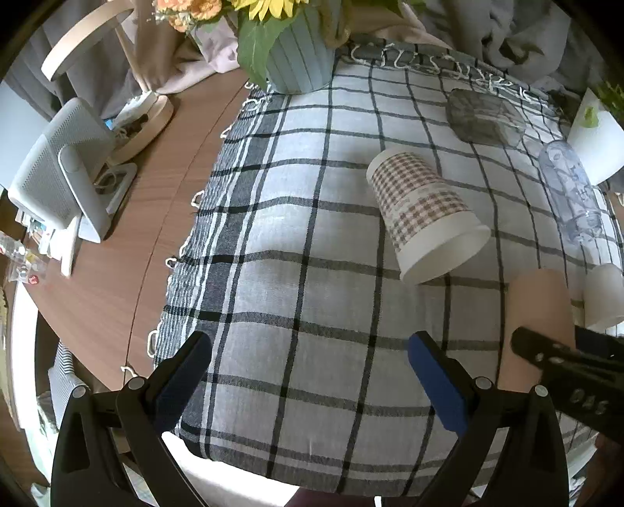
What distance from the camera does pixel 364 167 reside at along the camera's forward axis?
218 millimetres

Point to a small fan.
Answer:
(62,167)

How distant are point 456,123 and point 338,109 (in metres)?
0.149

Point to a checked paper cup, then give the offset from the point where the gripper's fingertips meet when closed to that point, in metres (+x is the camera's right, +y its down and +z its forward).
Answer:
(422, 215), offset (0.068, -0.064, 0.000)

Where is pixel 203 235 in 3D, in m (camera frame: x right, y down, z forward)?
(-0.103, -0.028, 0.217)

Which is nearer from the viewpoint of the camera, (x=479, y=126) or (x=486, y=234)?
(x=486, y=234)

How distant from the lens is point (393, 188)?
0.151m

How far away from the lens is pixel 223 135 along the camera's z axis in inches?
10.60

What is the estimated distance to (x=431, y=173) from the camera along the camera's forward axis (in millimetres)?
143

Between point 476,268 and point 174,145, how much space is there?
41.3 cm

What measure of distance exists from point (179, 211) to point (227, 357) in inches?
6.69

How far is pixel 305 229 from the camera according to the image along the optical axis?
20.3cm

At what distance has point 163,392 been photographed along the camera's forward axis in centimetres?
6.2

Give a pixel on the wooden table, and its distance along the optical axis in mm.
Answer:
(129,233), 246 mm

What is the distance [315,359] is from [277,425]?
0.205 feet

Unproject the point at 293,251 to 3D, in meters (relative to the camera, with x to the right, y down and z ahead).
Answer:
(-0.013, -0.011, 0.198)

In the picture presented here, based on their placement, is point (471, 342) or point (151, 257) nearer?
point (471, 342)

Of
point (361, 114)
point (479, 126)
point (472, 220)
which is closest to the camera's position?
point (472, 220)

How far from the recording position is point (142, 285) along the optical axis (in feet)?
0.707

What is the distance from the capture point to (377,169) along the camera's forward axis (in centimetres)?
16.8
